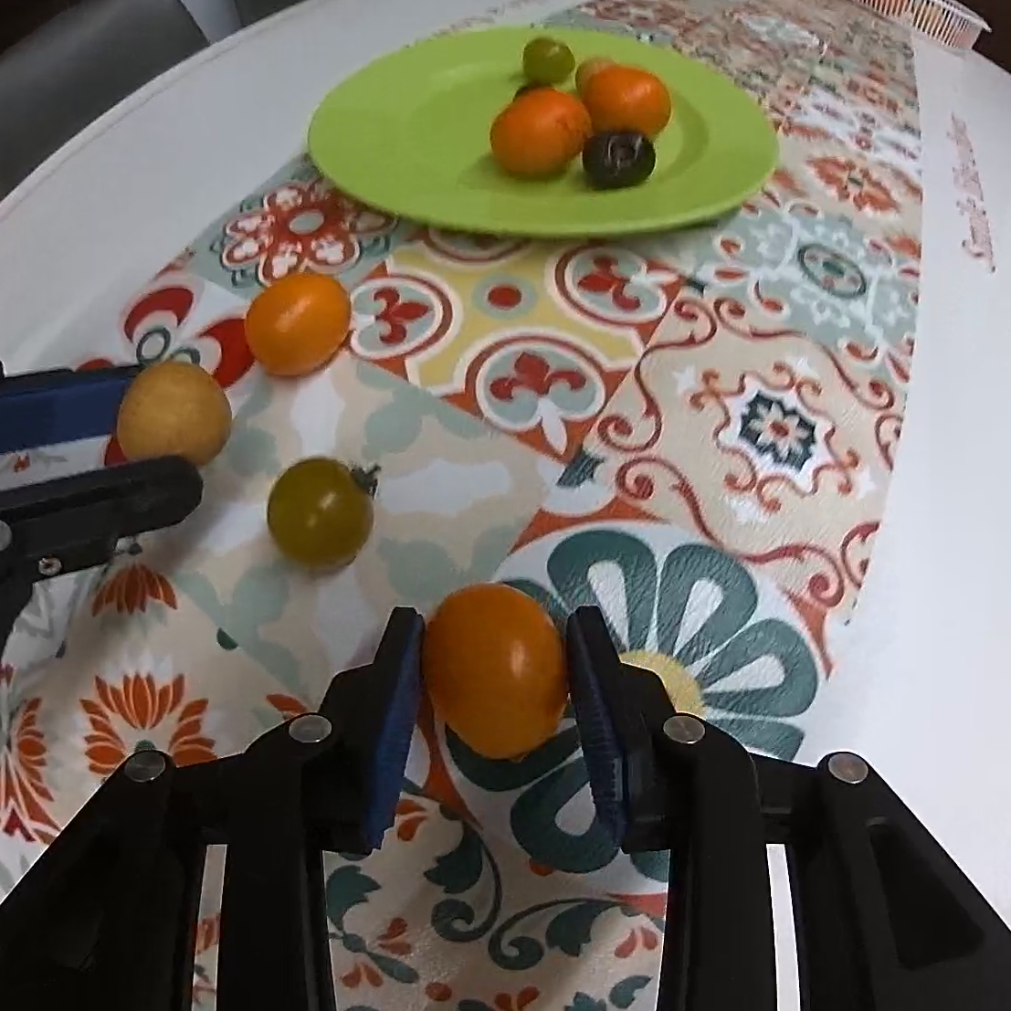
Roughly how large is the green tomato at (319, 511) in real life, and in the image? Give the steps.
Physical size ≈ 2.7 cm
Edge pixels: (315, 567), (324, 458)
Size in pixels = √((324 − 315)² + (567 − 458)²) = 109 px
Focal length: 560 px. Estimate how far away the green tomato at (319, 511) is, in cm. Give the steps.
Distance from the camera = focal length × physical size / size in pixels = 560 × 2.7 / 109 = 13.9 cm
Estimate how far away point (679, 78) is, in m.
0.238
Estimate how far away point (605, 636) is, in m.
0.107
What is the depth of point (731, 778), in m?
0.066
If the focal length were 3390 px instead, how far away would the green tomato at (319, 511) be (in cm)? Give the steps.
Distance from the camera = focal length × physical size / size in pixels = 3390 × 2.7 / 109 = 84.0 cm
